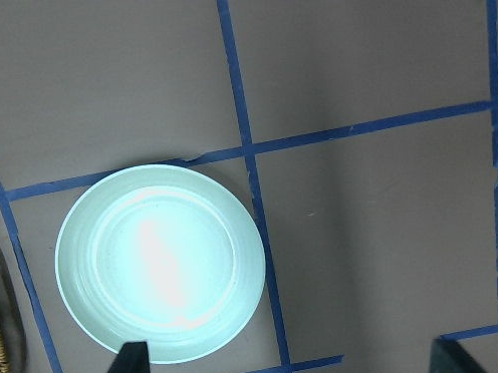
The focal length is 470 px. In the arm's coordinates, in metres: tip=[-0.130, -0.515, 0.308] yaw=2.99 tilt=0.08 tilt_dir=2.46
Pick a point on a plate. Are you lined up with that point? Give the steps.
Plate: pixel (161, 256)
Going straight down, the gripper lands at: (252, 202)
Offset right in the picture ≈ -0.091 m
Offset up in the picture ≈ -0.050 m
Picture right, in the arm's axes = (cos(yaw), sin(yaw)) = (cos(2.99), sin(2.99)) = (-0.989, 0.151)
Picture up, in the arm's axes = (-sin(yaw), cos(yaw)) = (-0.151, -0.989)
Move = offset right × picture right + offset up × picture up = -0.091 × (-0.989, 0.151) + (-0.050) × (-0.151, -0.989) = (0.098, 0.036) m
New position = tip + move = (-0.130, -0.515) + (0.098, 0.036) = (-0.032, -0.479) m
Length of the move = √(0.098² + 0.036²) = 0.104 m
Lined up (within 0.02 m)? 0.104 ≥ 0.02, so no
